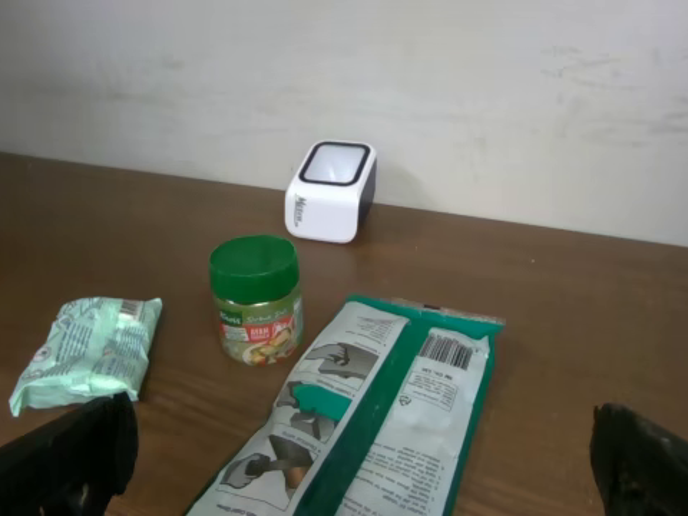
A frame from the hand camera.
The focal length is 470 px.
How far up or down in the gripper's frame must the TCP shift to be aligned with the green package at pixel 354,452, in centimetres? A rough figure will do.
15 cm down
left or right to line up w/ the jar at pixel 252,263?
left
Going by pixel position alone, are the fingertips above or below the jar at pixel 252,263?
below
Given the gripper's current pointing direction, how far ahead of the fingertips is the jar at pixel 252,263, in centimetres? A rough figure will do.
about 23 cm
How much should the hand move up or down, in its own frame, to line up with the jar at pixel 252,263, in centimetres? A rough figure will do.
7 cm down
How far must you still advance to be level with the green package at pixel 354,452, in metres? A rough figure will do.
about 0.13 m
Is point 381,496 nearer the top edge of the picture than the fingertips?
no
